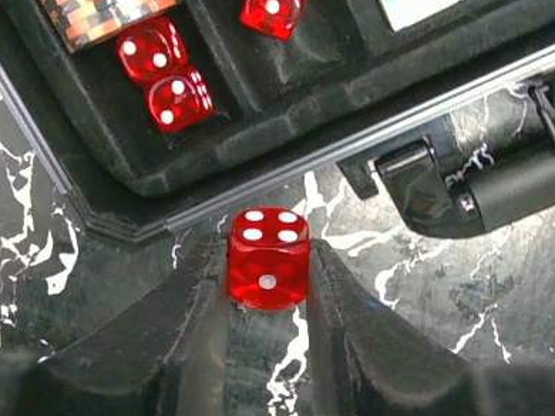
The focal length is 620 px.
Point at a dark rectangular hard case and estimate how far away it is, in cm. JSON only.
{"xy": [339, 97], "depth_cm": 18.6}
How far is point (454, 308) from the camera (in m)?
0.25
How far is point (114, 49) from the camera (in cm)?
20.4
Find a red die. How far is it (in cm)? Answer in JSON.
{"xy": [268, 235], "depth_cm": 14.0}
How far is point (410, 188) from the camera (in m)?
0.20
